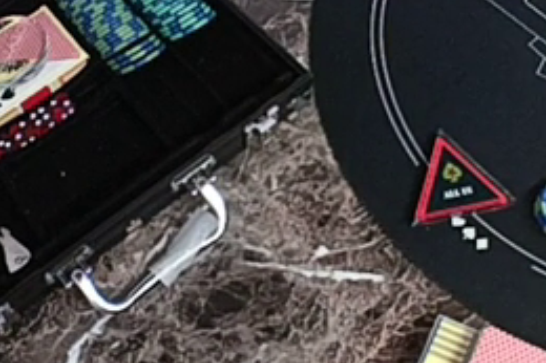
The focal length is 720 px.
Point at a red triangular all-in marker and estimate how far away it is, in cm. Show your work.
Location: (456, 187)
Edge pixels: (426, 178), (511, 202)
Size in pixels = √((511 - 426)² + (202 - 178)²) = 88 px
True size ≈ 5.8 cm
Depth = focal length × true size / size in pixels = 720 × 5.8 / 88 = 47.5 cm
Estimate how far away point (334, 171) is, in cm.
46.7
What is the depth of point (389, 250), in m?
0.436
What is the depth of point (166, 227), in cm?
44.8
